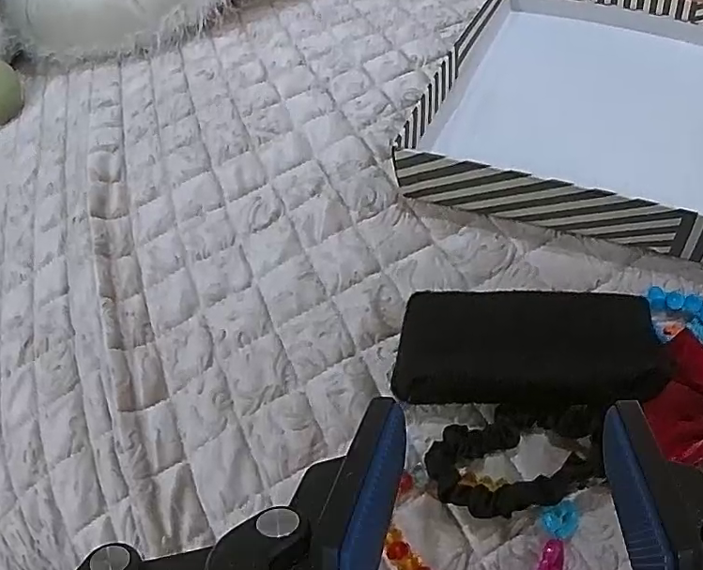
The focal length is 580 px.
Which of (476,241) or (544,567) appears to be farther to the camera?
(476,241)

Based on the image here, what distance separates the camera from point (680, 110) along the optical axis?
31.3cm

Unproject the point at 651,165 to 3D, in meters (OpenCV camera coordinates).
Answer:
(0.167, -0.069, 0.290)

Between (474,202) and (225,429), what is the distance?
0.164 m

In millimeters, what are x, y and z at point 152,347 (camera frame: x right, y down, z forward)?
(-104, 31, 286)

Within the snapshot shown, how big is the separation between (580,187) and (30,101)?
1.722ft

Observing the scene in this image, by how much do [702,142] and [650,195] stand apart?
0.208 ft

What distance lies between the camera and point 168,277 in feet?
1.032

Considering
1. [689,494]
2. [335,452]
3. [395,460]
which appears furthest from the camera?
[335,452]

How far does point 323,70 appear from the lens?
41.2cm

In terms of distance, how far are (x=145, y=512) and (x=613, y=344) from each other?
0.690ft

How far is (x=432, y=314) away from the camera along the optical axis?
0.759 ft

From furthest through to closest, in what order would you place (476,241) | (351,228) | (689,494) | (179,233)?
(179,233)
(351,228)
(476,241)
(689,494)

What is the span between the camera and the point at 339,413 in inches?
9.57

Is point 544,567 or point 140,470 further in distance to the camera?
point 140,470

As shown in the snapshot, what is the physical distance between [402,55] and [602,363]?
293mm

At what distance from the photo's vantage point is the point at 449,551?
7.83 inches

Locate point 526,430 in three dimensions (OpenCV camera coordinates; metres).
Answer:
(0.069, 0.059, 0.221)

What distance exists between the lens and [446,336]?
223 millimetres

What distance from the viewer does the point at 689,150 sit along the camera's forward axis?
29.1 centimetres

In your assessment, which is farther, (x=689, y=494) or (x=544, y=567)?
(x=544, y=567)

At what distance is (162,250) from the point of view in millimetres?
327
